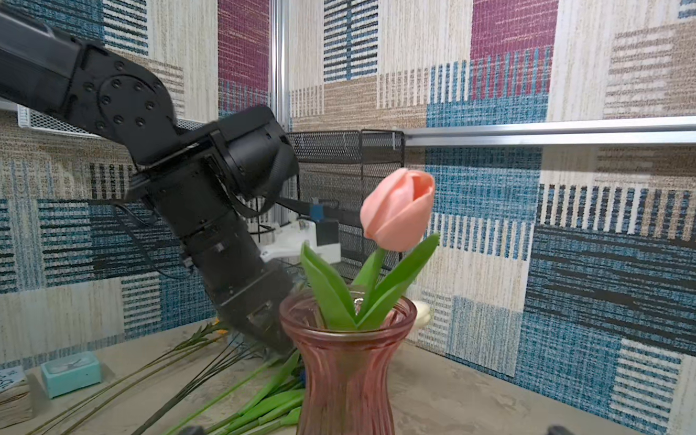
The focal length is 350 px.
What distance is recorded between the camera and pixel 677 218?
0.441m

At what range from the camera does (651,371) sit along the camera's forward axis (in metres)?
0.458

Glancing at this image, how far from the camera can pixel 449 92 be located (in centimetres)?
64.8

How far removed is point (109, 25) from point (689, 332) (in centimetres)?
103.4

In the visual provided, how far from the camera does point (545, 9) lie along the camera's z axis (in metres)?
0.533

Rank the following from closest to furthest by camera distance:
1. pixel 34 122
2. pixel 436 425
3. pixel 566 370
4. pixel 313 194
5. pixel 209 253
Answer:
pixel 209 253
pixel 436 425
pixel 566 370
pixel 34 122
pixel 313 194

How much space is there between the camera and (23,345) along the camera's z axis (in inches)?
25.08

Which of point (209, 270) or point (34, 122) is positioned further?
point (34, 122)

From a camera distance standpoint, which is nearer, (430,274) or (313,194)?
(430,274)

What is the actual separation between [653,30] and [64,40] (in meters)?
0.629

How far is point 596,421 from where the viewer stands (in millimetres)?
458

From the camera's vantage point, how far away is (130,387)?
531mm

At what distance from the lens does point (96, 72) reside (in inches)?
10.89

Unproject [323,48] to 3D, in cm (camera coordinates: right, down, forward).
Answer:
(-5.3, -35.8, 85.1)

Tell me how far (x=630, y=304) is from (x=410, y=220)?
19.57 inches

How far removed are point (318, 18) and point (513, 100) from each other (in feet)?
1.637

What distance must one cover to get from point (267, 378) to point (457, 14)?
0.653 m

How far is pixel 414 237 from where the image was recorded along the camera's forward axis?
0.186m

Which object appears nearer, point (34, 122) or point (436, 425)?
point (436, 425)

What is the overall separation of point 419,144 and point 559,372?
1.437 ft

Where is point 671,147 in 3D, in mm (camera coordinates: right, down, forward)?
(428, -86, 443)

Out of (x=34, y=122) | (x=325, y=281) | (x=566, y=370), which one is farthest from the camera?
(x=34, y=122)

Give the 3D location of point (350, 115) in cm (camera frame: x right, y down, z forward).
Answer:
(0.9, -21.0, 81.2)
